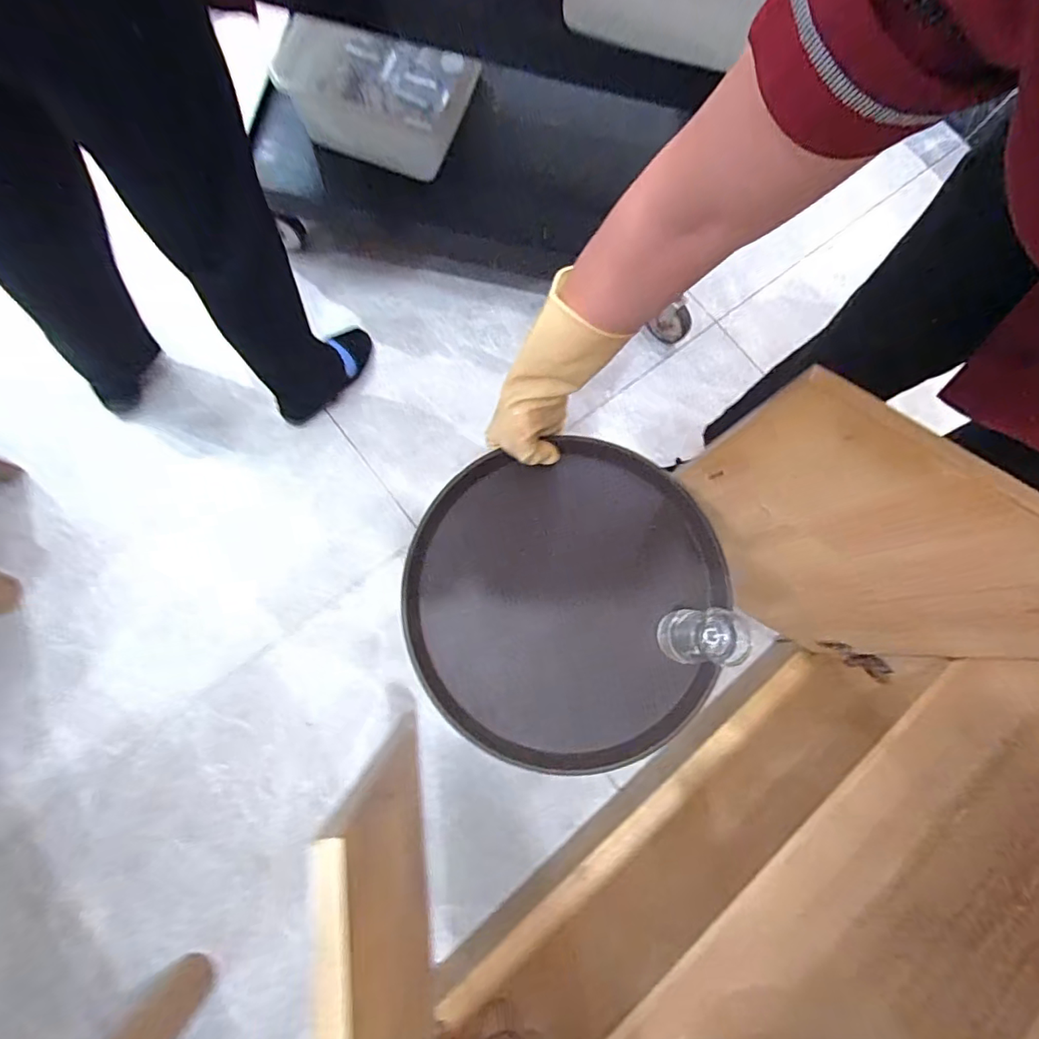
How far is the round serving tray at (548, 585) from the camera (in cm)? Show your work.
Edges: (567, 436), (567, 776)
Actual span ~ 36.1 cm
Span in pixels = 776 - 436 = 340 px
Focal length ~ 530 px
Depth = focal length * actual span / span in pixels = 530 * 36.1 / 340 = 56.3 cm
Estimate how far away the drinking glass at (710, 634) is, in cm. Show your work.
Edges: (656, 639), (751, 639)
Actual span ~ 9.3 cm
Span in pixels = 751 - 656 = 95 px
Depth = focal length * actual span / span in pixels = 530 * 9.3 / 95 = 51.9 cm
